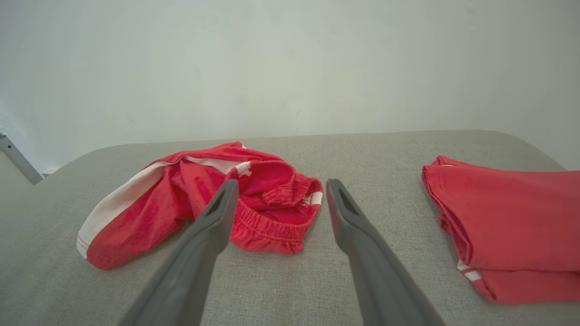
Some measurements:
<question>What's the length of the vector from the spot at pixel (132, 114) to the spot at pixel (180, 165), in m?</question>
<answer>Best guess: 0.586 metres.</answer>
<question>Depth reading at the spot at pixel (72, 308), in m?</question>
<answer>About 0.213 metres.</answer>
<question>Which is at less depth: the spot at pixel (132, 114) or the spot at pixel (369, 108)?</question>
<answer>The spot at pixel (369, 108) is nearer.</answer>
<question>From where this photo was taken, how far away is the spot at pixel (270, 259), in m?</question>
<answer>Roughly 0.227 metres.</answer>
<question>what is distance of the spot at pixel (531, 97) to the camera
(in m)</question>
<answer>0.454 metres.</answer>
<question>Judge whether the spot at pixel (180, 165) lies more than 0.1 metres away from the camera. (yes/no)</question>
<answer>yes</answer>
